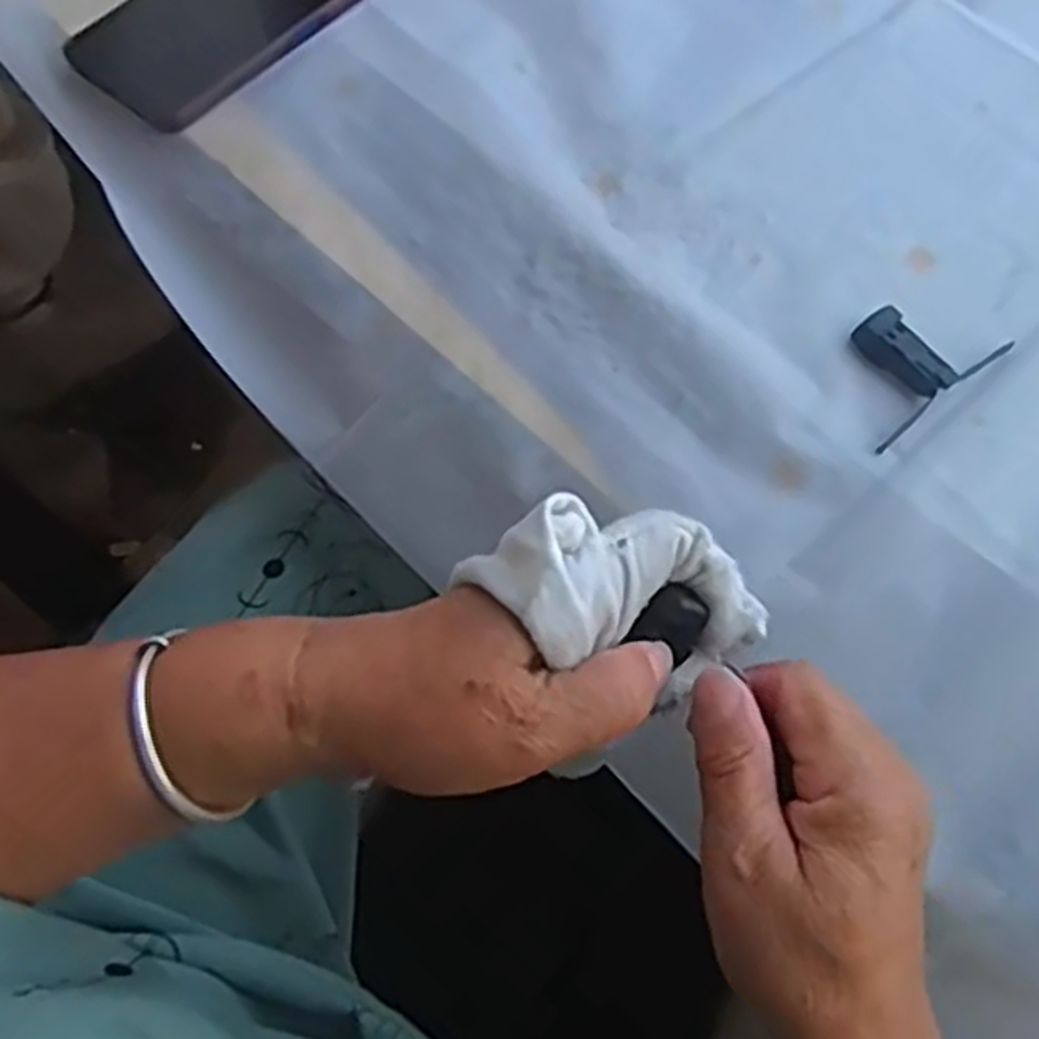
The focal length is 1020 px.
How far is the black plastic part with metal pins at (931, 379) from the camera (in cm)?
44.7
